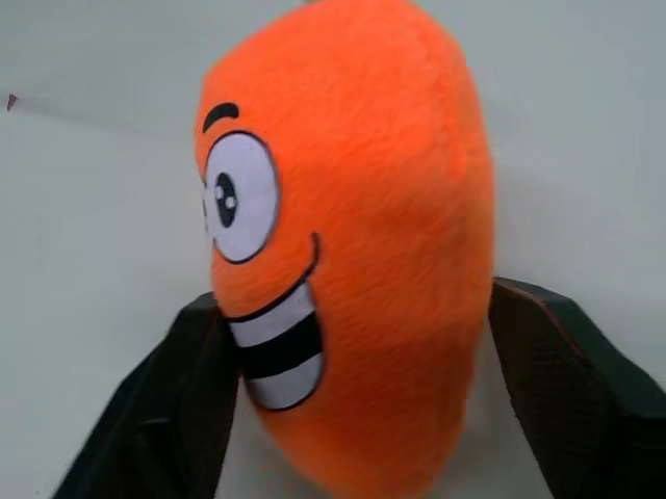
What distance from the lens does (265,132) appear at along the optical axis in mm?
76

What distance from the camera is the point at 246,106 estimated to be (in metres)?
0.08

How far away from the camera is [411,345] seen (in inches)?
2.70

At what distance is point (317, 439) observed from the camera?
0.08 meters

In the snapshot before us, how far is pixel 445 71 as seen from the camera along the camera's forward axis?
0.07 m

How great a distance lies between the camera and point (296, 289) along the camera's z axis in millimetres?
72

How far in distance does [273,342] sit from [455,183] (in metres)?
0.04

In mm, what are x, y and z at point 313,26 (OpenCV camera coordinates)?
(-2, -43, 79)

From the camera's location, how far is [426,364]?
70 millimetres

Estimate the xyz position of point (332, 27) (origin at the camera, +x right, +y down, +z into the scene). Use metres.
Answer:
(0.001, -0.042, 0.076)

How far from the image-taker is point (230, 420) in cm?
7.8

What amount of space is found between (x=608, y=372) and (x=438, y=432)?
30 millimetres

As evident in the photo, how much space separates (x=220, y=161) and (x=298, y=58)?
0.082ft

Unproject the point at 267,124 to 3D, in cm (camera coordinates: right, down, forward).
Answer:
(-1.1, -2.3, 7.7)

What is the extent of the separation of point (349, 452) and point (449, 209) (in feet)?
0.16

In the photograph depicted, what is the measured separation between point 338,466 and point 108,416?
0.135 ft

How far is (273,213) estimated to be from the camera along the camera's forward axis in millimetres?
75

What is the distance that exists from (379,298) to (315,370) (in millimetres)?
18
